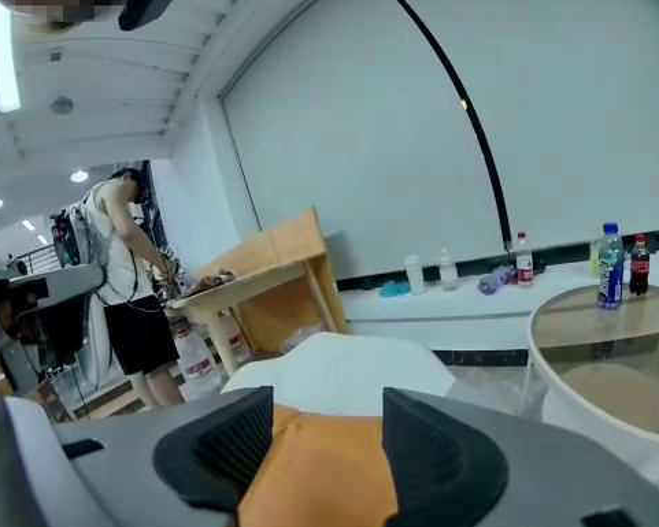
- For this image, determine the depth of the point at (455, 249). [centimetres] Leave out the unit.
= 98.2
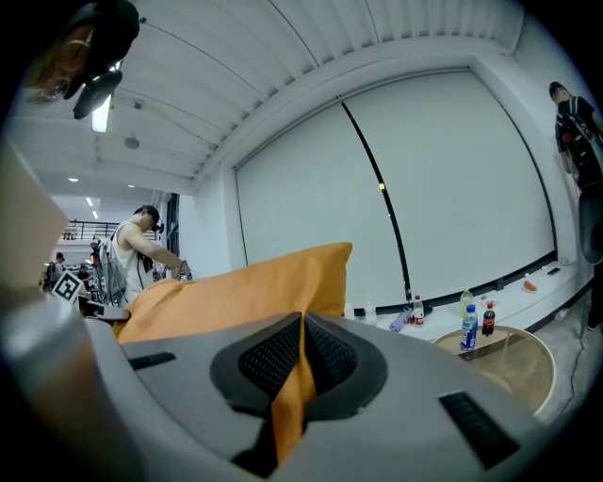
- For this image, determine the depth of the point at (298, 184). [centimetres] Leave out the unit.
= 139.9
